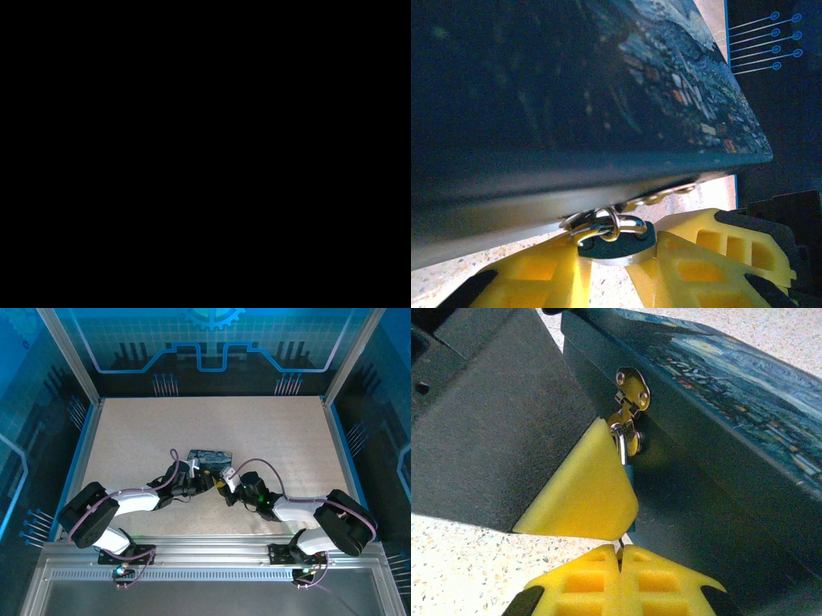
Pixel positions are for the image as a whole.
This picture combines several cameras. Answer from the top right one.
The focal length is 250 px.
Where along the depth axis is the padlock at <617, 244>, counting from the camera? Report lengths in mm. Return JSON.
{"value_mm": 84}
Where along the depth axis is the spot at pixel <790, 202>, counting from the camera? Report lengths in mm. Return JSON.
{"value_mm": 135}
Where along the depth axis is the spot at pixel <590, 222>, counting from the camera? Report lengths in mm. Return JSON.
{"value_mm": 83}
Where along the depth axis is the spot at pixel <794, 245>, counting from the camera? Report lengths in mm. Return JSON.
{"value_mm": 111}
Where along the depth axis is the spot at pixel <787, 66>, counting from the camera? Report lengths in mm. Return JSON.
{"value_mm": 552}
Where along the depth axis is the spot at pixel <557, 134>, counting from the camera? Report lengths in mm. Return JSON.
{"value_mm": 44}
